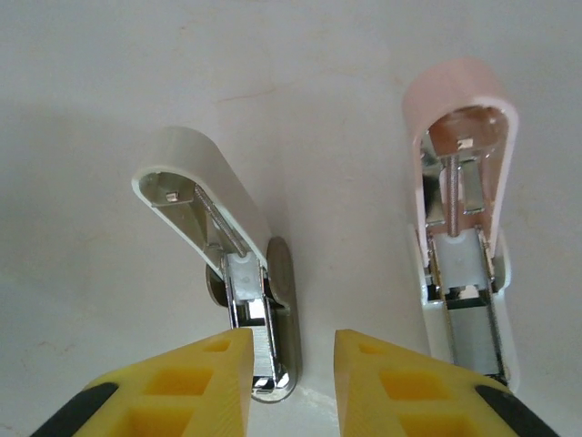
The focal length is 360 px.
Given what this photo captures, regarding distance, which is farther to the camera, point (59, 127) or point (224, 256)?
point (59, 127)

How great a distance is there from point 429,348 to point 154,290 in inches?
4.84

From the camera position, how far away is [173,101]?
0.566ft

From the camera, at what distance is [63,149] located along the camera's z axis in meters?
0.191

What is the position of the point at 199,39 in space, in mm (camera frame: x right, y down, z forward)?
(-43, -86, 171)

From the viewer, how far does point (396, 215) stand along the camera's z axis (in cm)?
14.0

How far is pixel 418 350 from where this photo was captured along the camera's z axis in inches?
5.30

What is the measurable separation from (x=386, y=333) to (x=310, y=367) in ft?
0.111

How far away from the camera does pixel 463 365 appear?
11.6 centimetres

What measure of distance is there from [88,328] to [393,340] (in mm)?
147

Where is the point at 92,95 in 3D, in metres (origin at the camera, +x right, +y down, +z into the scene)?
(-0.104, -0.065, 0.187)

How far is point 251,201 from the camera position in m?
0.122

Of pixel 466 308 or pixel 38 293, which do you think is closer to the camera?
pixel 466 308

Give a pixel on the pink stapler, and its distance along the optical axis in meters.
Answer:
(459, 119), 0.076 meters

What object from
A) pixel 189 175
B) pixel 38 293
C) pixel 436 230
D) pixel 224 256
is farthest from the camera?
pixel 38 293

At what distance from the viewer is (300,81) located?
0.508ft

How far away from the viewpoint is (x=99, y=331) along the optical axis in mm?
176

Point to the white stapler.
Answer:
[205,205]

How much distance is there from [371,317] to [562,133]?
9.6 centimetres
